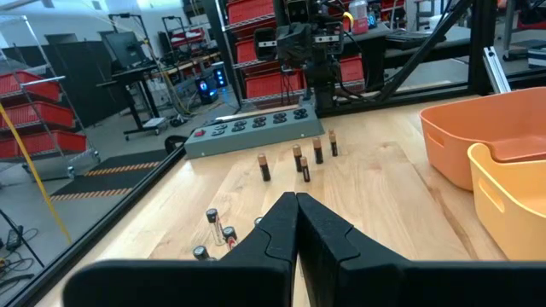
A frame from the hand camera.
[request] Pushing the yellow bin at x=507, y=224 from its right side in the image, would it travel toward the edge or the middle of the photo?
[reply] The middle.
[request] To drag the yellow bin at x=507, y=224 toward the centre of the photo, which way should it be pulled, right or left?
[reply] Left.
